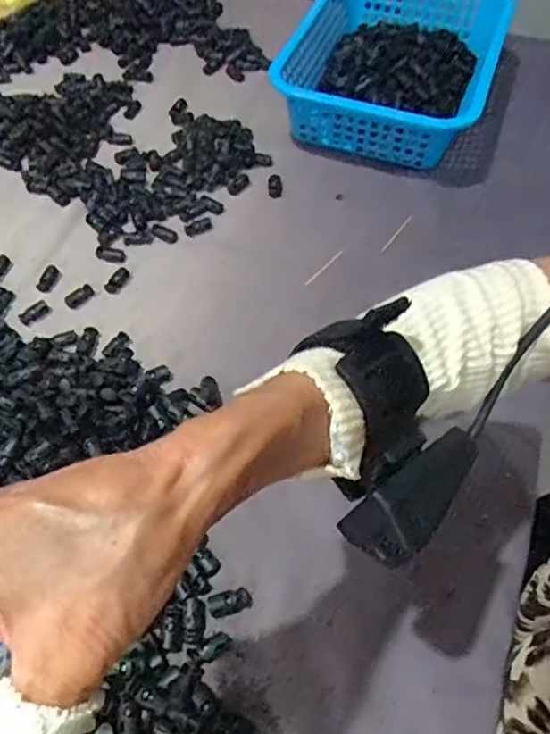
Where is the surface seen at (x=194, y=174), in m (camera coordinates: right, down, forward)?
(-0.087, -0.207, 0.642)

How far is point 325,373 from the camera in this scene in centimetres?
23.2

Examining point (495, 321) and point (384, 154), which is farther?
point (384, 154)

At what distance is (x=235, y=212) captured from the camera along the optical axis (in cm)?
61.9

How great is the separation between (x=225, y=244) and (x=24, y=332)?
21.2cm

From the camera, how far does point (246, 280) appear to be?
58.6 centimetres

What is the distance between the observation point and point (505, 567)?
424 millimetres

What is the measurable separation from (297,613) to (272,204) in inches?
15.89

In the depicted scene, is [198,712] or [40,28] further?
[40,28]

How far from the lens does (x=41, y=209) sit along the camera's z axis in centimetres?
61.6

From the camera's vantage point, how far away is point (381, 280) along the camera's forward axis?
617 millimetres

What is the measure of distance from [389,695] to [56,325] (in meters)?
0.399

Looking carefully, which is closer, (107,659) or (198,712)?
(107,659)

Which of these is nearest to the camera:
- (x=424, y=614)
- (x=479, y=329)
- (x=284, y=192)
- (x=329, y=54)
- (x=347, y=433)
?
(x=347, y=433)

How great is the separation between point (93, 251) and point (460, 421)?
16.77 inches

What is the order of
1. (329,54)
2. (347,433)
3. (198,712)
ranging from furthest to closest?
(329,54) → (198,712) → (347,433)

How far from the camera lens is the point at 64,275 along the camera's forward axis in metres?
0.566

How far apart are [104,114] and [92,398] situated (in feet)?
1.356

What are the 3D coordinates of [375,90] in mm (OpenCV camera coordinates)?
(117, -324, 711)

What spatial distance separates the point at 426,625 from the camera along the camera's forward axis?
0.401m

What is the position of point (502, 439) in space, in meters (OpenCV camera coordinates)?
(0.176, 0.057, 0.470)

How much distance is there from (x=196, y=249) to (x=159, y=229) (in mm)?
45

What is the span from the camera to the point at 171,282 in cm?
57.6
